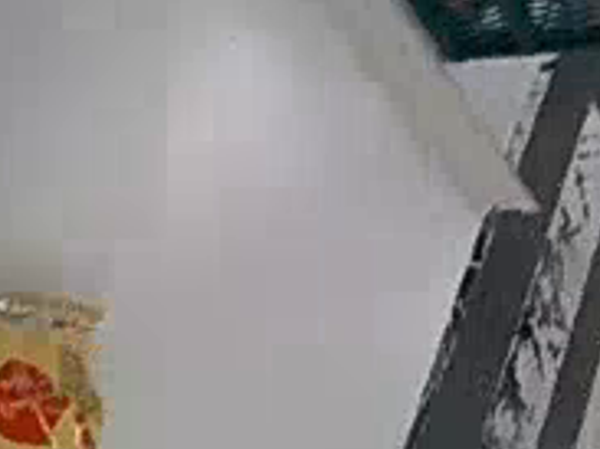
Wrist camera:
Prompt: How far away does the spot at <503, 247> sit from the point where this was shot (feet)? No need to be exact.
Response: ~8 feet

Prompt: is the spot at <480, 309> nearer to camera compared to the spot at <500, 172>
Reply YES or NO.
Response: NO

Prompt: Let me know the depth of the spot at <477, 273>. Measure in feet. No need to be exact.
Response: ~7 feet

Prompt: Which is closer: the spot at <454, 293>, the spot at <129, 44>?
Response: the spot at <129, 44>

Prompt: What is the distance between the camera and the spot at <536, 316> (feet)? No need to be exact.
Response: ~8 feet

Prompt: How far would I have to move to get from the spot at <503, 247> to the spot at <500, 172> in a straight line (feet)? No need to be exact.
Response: ~6 feet

